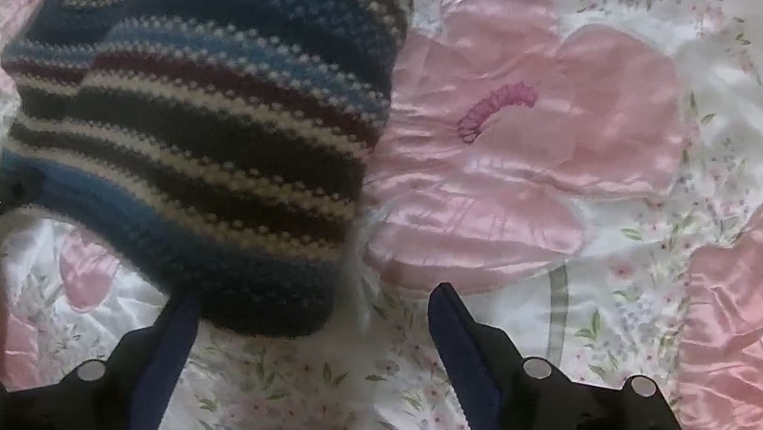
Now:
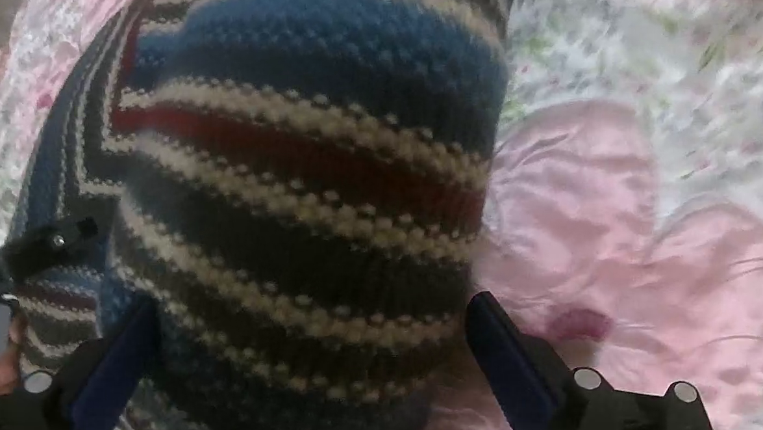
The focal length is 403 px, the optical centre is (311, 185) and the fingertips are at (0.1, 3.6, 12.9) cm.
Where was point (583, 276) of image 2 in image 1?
[512, 62]
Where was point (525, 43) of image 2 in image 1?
out of view
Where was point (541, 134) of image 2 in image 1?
out of view
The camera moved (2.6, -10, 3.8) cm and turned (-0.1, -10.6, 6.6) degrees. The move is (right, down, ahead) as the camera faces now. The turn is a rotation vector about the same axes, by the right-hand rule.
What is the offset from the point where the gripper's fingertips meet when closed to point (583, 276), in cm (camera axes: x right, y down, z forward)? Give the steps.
In image 1: (512, 62)
Lens distortion: too large to triangulate
Depth ~ 11.0 cm
Right of the camera ~ 9.1 cm
Down from the camera ~ 3.0 cm
Offset = (right, down, depth) - fingertips = (9.1, 3.0, 11.0) - (0.1, 3.6, 12.9) = (9.0, -0.6, -1.9) cm
Would the fingertips close on that exact spot? no
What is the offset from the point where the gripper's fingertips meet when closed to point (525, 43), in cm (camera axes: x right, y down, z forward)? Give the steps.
In image 1: out of view, so can't triangulate
Depth ~ 12.5 cm
Right of the camera ~ 7.8 cm
Down from the camera ~ -5.2 cm
Offset = (right, down, depth) - fingertips = (7.8, -5.2, 12.5) - (0.1, 3.6, 12.9) = (7.7, -8.8, -0.4) cm
Would the fingertips close on that exact spot? no
